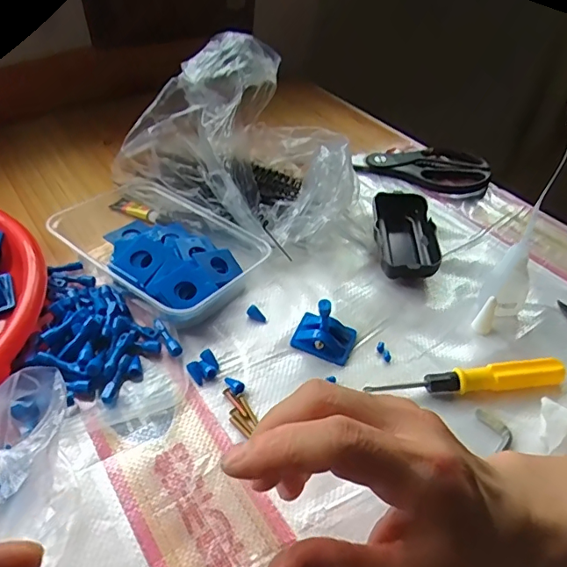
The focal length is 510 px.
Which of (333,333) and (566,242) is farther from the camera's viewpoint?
(566,242)

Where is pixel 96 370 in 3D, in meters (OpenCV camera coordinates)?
(-0.129, 0.060, 0.348)

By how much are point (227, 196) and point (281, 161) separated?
0.11m

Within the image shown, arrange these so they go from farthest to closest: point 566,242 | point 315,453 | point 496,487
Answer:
point 566,242
point 496,487
point 315,453

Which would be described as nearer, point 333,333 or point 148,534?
point 148,534

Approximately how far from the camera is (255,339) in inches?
15.63

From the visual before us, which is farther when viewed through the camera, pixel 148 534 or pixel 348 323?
pixel 348 323

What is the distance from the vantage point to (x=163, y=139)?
53.5 cm

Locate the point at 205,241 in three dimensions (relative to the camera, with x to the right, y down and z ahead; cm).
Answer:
(-7.2, -3.9, 46.9)

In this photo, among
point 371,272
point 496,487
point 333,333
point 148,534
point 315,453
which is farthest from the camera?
point 371,272

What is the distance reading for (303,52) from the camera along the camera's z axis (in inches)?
33.08

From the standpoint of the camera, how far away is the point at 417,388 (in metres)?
0.36

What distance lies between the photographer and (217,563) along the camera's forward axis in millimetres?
275

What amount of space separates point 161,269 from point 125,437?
5.46 inches

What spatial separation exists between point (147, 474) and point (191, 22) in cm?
69.9

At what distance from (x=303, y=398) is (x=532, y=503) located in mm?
120

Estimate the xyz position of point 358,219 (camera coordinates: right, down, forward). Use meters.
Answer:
(0.074, -0.063, 0.498)

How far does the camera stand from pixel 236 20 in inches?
29.68

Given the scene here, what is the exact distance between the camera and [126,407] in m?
0.35

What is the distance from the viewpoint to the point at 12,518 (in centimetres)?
27.0

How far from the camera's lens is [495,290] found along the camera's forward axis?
41.6cm

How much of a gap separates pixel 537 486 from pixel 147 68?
2.644ft
